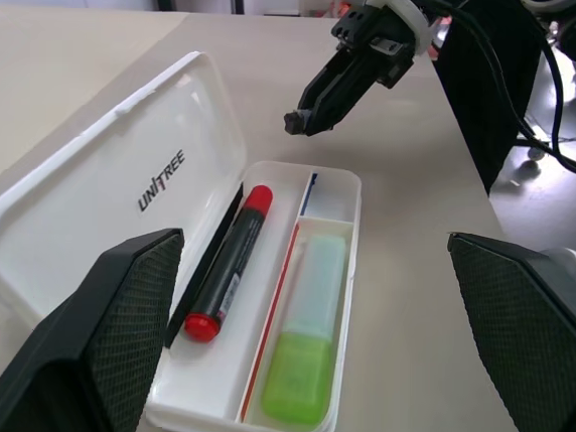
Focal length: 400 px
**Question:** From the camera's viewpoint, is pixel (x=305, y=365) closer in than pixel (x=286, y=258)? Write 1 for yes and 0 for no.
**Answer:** 1

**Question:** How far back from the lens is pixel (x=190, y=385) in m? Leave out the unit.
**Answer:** 0.178

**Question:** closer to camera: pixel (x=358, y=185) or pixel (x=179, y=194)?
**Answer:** pixel (x=179, y=194)

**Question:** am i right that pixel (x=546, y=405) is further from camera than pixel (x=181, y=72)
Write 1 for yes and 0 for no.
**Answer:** 0

